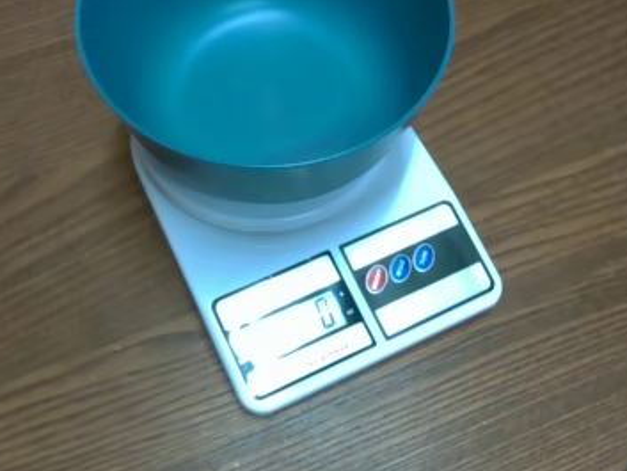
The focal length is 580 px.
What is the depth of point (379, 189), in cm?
31.3
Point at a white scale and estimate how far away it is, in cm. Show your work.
Location: (334, 276)
Opposite edges: (187, 283), (436, 164)
Apparent size = √((436 − 187)² + (283 − 164)²) = 276 px
Physical size ≈ 15.1 cm
Distance from the camera = focal length × physical size ÷ apparent size = 580 × 15.1 ÷ 276 = 31.7 cm
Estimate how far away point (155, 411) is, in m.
0.294
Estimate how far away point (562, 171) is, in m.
0.351
